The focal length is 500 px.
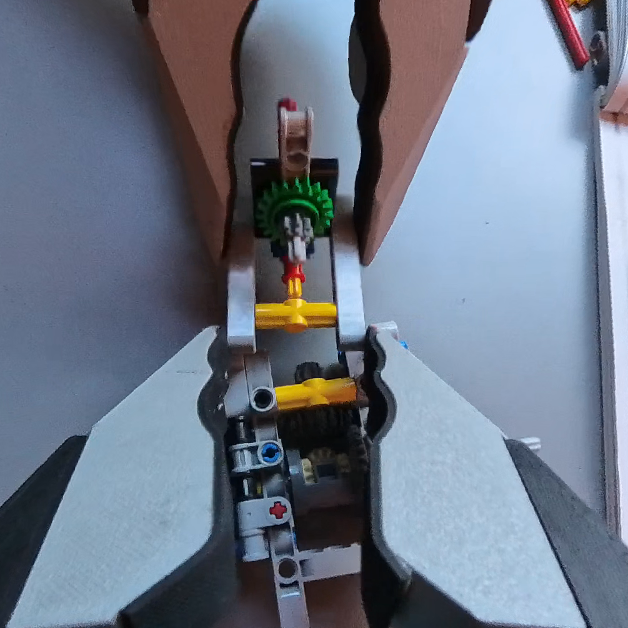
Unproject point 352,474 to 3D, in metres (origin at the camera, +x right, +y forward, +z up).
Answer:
(0.011, 0.144, -0.049)

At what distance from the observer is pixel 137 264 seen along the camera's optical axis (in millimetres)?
183

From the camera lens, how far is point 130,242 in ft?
0.612

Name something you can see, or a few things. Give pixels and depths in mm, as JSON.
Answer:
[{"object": "green gear", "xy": [294, 207], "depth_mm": 147}]

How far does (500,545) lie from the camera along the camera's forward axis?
0.070 metres

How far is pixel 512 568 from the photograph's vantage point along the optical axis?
0.066m

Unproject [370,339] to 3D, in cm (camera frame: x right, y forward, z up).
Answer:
(1.4, 12.8, -0.8)

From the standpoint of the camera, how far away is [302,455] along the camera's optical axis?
14.9 centimetres

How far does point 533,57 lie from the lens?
0.236 meters

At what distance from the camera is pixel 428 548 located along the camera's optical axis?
6.9cm

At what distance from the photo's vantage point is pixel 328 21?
0.764ft
